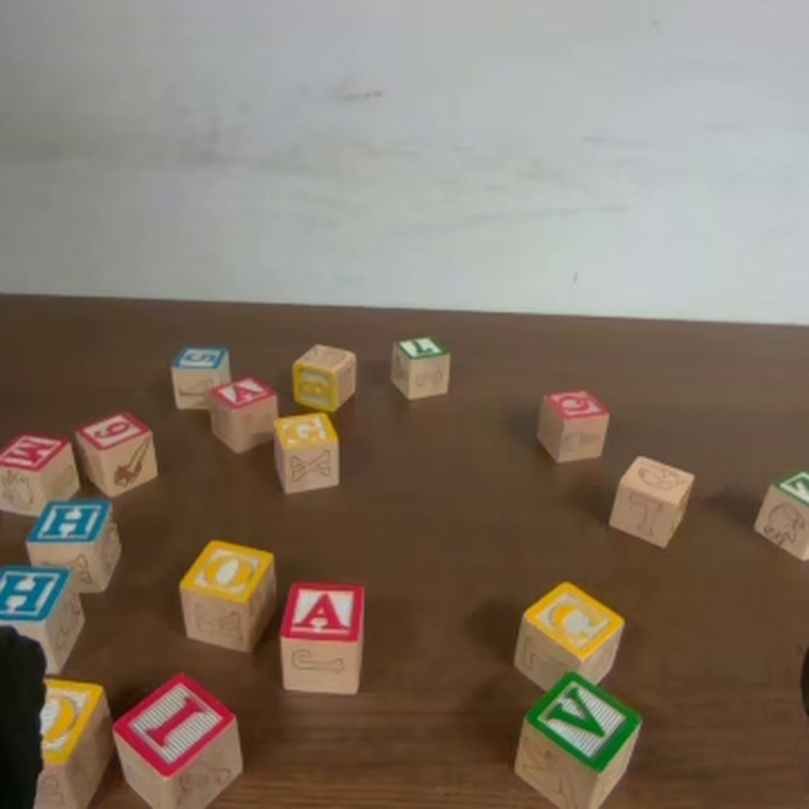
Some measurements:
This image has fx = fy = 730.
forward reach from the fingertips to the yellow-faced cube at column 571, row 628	14.8 centimeters.
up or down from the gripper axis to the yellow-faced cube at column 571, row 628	Down.
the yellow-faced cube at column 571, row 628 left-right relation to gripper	Right.
